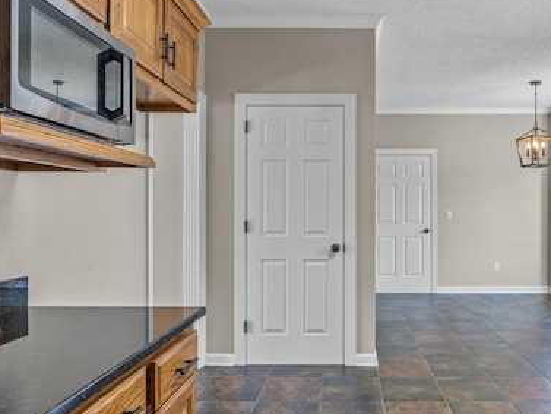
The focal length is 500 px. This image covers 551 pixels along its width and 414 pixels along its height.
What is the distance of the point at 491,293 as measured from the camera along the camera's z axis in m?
6.74

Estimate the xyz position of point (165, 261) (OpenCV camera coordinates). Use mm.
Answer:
(-707, 359, 3441)

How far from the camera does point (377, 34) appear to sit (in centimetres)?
402

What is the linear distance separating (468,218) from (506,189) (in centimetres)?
69

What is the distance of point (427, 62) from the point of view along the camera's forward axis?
483 cm

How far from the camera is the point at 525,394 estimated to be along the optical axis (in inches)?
121

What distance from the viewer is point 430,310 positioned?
578 centimetres

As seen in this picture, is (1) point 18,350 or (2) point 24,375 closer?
(2) point 24,375

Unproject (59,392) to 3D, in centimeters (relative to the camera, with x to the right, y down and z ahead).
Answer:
(-41, 36, 103)

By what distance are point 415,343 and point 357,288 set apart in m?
1.11

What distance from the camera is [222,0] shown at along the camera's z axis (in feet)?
11.9

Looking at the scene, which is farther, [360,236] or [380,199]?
[380,199]

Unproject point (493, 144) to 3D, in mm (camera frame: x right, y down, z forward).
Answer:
(3122, -906, 6863)

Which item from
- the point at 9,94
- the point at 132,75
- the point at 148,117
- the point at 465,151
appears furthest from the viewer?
the point at 465,151

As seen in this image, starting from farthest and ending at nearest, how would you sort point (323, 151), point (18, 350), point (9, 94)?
point (323, 151)
point (18, 350)
point (9, 94)

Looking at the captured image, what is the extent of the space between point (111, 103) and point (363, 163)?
8.00 feet

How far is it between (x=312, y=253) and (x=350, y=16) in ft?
5.88

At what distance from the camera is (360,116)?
3786 mm

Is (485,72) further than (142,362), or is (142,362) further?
(485,72)

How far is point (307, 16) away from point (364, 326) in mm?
2377

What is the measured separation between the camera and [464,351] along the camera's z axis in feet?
13.4

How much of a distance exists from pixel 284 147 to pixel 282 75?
0.55m

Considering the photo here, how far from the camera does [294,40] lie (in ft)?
12.7
